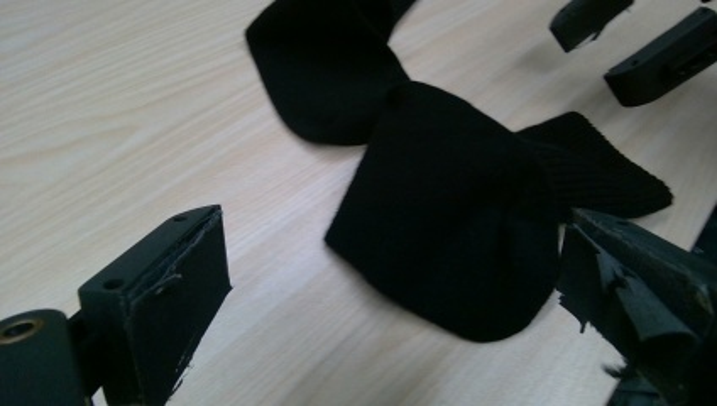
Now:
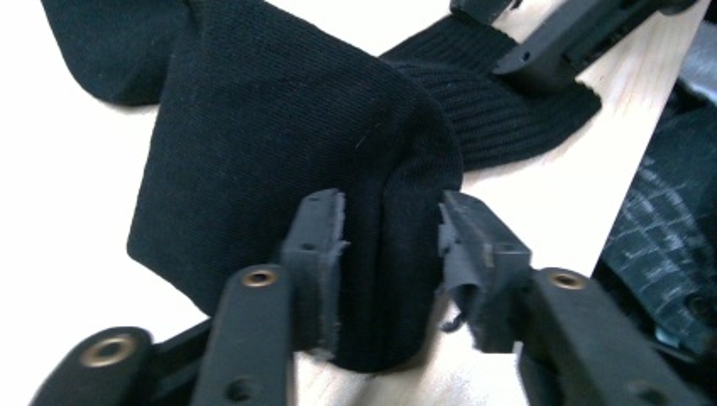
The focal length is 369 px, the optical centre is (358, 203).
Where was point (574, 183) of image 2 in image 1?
hidden
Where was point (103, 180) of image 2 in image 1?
[301, 189]
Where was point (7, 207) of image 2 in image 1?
[238, 196]
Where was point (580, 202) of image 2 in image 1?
hidden
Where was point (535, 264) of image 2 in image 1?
hidden
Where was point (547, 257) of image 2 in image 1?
hidden
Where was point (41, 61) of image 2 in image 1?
[255, 103]
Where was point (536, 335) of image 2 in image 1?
on the gripper
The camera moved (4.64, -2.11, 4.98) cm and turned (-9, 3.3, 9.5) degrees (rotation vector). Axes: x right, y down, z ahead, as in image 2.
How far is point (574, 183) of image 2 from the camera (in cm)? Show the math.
Same point in image 1: hidden, so can't triangulate
Depth ≈ 12.8 cm
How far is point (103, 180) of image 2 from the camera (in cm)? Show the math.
Same point in image 1: (301, 189)
Lens distortion: small
Corrected for the turn = (301, 189) rotated by (9, -3.3, -9.5) degrees = (271, 142)
Shift in x = 271 - 103 = 168 px
Pixels from centre = 271 - 358 = -87 px
Depth = (focal length · move right - pixels from centre · move ahead) / shift = (369 · 4.64 - (-87) · 4.98) / 168 = (1712.16 - (-433.26)) / 168 = 2145.42 / 168 = 12.8 cm
